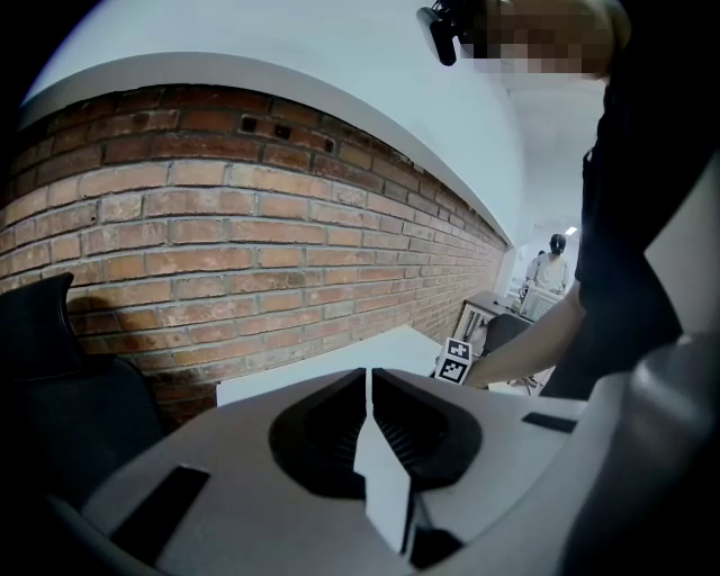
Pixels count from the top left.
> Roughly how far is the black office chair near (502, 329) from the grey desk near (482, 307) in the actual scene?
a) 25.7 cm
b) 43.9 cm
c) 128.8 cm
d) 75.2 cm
a
